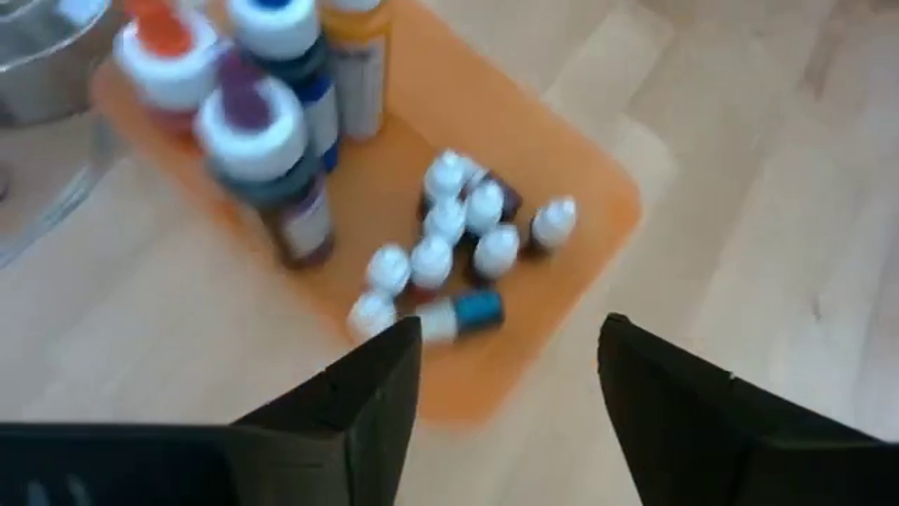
After exchanging the two side halves of this picture, would the left half contain the blue-tipped bottle seen at (x=276, y=23)?

No

After a vertical flip (top swapped with bottom), which half of the image would the blue-tipped bottle seen at (x=276, y=23) be in, right or left?

Left

